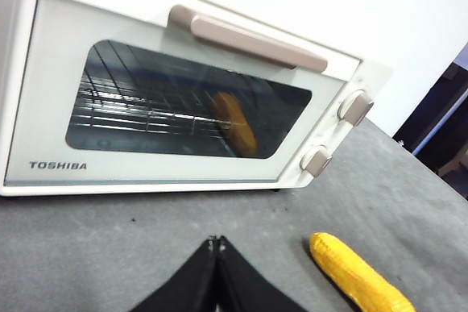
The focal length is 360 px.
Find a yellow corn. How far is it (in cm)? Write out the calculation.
Pixel: (379, 299)
Endpoints: (348, 295), (372, 267)
Span in the image = √((372 - 348)² + (295 - 267)²) = 37 px
Real span ≈ 4.0 cm
Distance = focal length · real span / span in the image = 360 · 4.0 / 37 = 38.9 cm
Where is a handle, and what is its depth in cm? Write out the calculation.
Pixel: (205, 28)
Endpoints: (243, 52), (251, 31)
Span in the image = √((251 - 243)² + (52 - 31)²) = 22 px
Real span ≈ 1.5 cm
Distance = focal length · real span / span in the image = 360 · 1.5 / 22 = 24.5 cm
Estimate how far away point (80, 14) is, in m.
0.211
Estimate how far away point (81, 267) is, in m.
0.282
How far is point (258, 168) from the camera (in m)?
0.409
